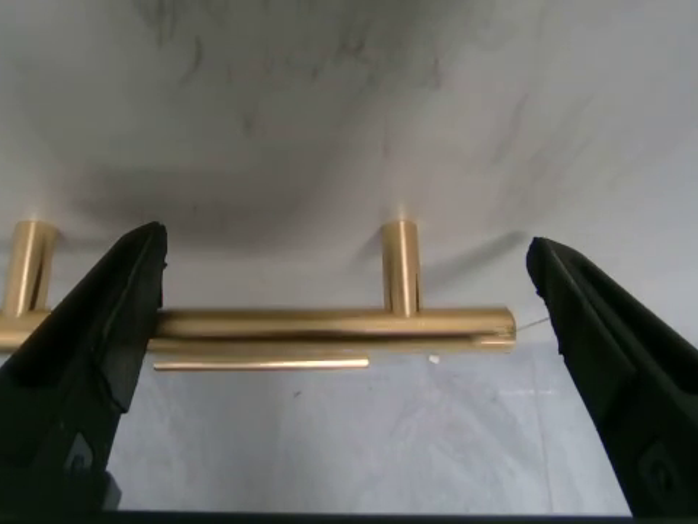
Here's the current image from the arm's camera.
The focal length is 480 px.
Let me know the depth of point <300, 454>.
19.5 inches
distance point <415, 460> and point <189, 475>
9.2 inches
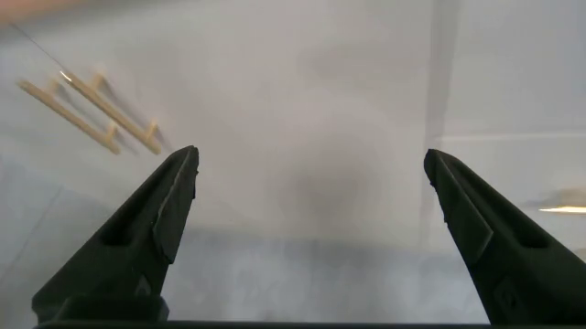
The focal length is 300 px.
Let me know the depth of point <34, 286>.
27.8 inches
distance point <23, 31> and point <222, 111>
7.8 inches
